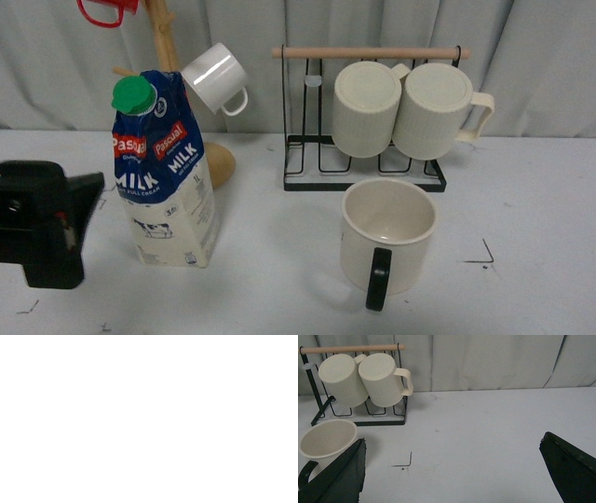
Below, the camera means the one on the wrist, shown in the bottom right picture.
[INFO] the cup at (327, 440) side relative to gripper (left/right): Left
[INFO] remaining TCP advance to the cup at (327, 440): 0.226 meters
